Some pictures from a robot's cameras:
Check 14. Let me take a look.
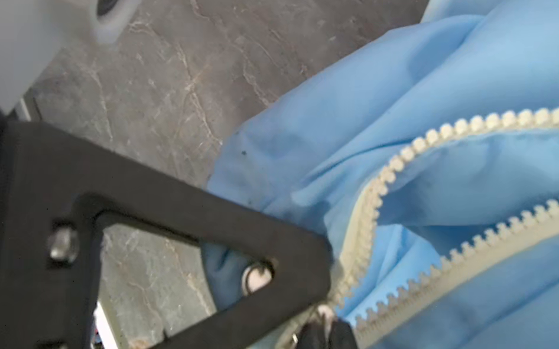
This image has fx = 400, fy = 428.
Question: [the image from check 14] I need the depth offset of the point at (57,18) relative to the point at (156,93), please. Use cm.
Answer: -16.1 cm

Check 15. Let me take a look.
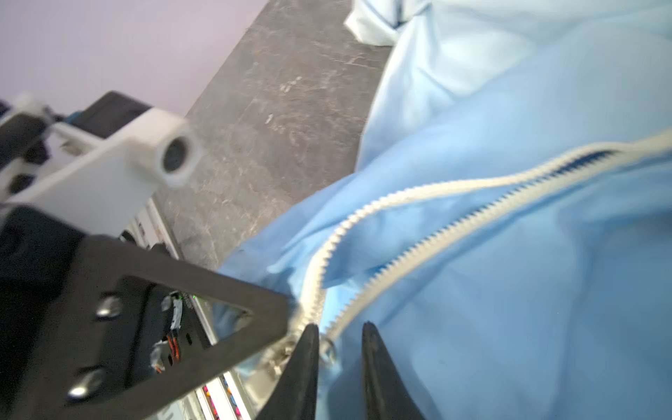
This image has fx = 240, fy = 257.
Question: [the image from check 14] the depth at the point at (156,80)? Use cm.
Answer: 28.1 cm

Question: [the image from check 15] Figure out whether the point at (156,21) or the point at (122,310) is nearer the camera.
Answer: the point at (122,310)

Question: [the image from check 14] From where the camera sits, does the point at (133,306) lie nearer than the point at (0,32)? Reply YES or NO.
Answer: NO

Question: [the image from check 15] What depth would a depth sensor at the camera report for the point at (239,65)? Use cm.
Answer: 39.3 cm

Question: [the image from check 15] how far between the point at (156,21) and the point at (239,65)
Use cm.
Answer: 12.5 cm

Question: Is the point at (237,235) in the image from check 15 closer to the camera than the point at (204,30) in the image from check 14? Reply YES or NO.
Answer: NO

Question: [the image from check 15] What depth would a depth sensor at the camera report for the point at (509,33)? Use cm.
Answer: 18.3 cm

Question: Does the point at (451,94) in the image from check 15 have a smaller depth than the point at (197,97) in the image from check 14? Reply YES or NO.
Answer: YES

